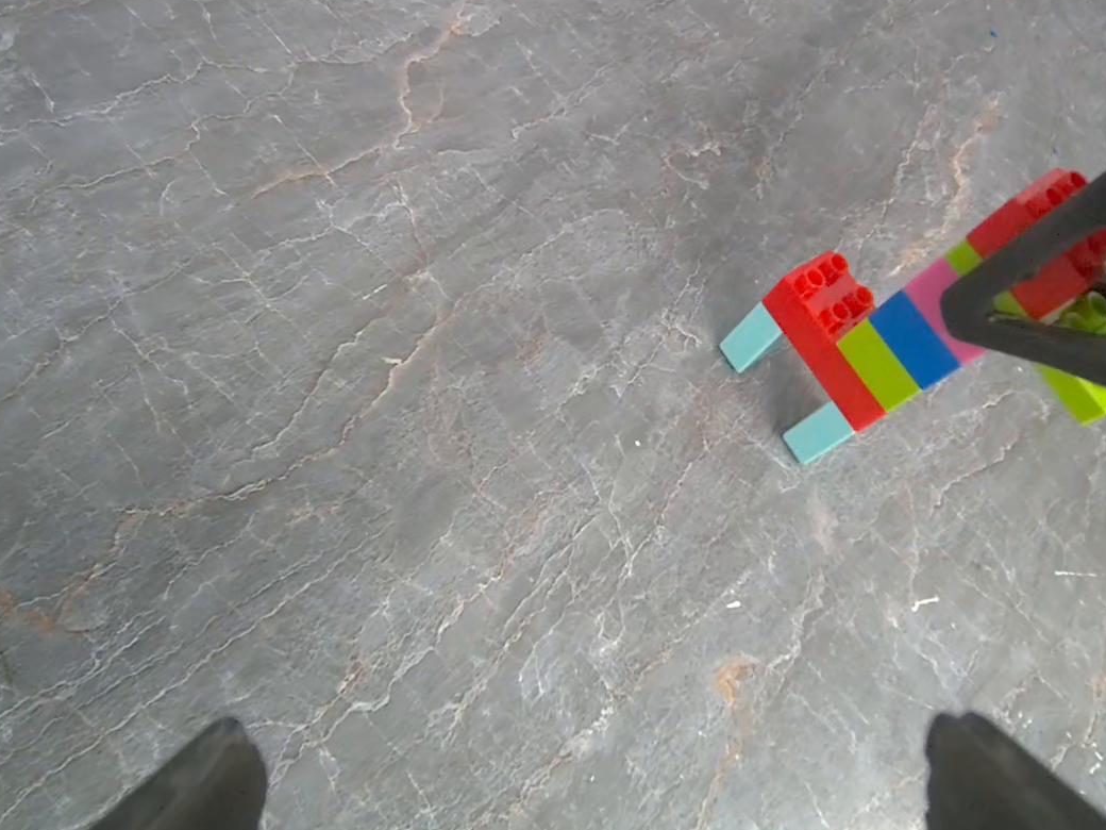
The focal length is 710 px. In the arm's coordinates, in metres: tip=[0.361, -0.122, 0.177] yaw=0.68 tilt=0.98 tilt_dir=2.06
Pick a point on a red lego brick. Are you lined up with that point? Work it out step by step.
Red lego brick: pixel (816, 305)
Going straight down, the gripper lands at: (457, 739)
Gap right in the image ≈ 0.125 m
Gap up in the image ≈ 0.145 m
Image right, in the arm's axes = (cos(yaw), sin(yaw)) = (cos(0.68), sin(0.68)) = (0.778, 0.629)
Image up, in the arm's axes = (-sin(yaw), cos(yaw)) = (-0.629, 0.778)
Move = gap right × image right + gap up × image up = 0.125 × (0.778, 0.629) + 0.145 × (-0.629, 0.778) = (0.006, 0.191) m
Goal = tip + move = (0.361, -0.122) + (0.006, 0.191) = (0.367, 0.069) m
Distance to move = √(0.006² + 0.191²) = 0.191 m
Lined up (within 0.02 m)? 0.191 ≥ 0.02, so no
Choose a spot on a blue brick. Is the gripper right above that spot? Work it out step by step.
Blue brick: pixel (929, 364)
Going straight down, the gripper lands at: (457, 739)
Gap right in the image ≈ 0.147 m
Gap up in the image ≈ 0.110 m
Image right, in the arm's axes = (cos(yaw), sin(yaw)) = (cos(0.68), sin(0.68)) = (0.778, 0.629)
Image up, in the arm's axes = (-sin(yaw), cos(yaw)) = (-0.629, 0.778)
Move = gap right × image right + gap up × image up = 0.147 × (0.778, 0.629) + 0.110 × (-0.629, 0.778) = (0.045, 0.178) m
Goal = tip + move = (0.361, -0.122) + (0.045, 0.178) = (0.406, 0.056) m
Distance to move = √(0.045² + 0.178²) = 0.184 m
Lined up (within 0.02 m)? 0.184 ≥ 0.02, so no
